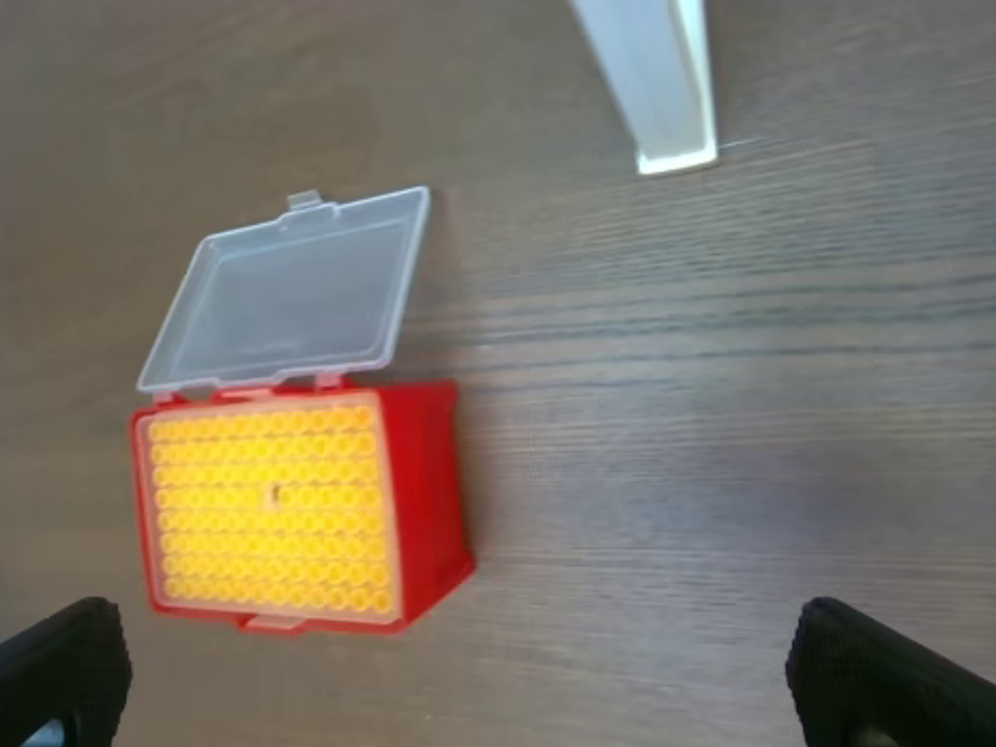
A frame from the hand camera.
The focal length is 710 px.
The along-axis distance from the fingertips to the tip box at (301, 533) works out to 127 mm.
Relative to the gripper, the tip box at (301, 533) is on the left.
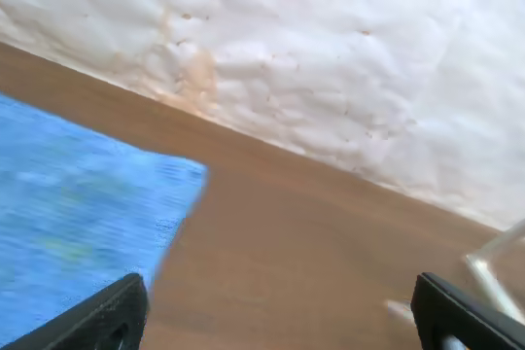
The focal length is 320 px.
The along-axis distance from the fingertips to the cloth at (55, 224) works out to 152 mm.
Relative to the gripper, the cloth at (55, 224) is on the left.
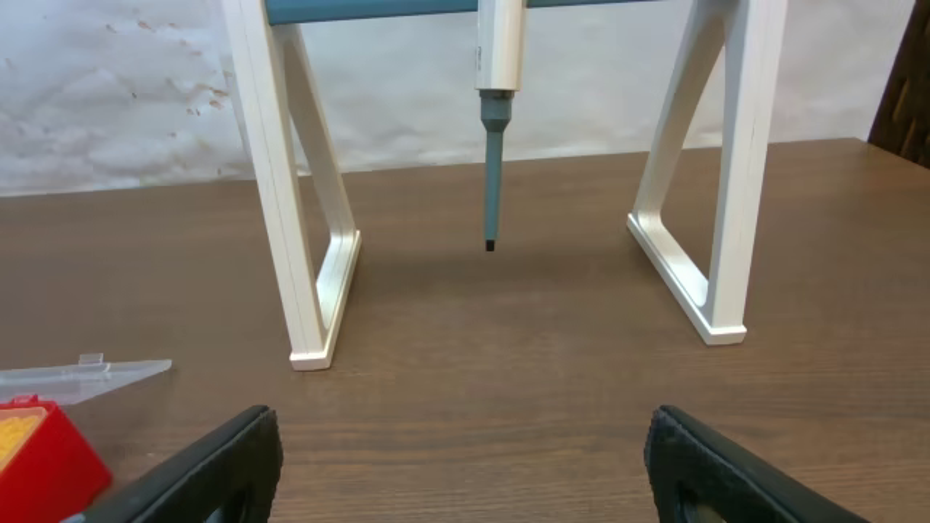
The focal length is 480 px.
The along-axis distance from the fingertips to the hanging pipette at (500, 58) works out to 178 mm.
Relative to the gripper, the hanging pipette at (500, 58) is on the right.
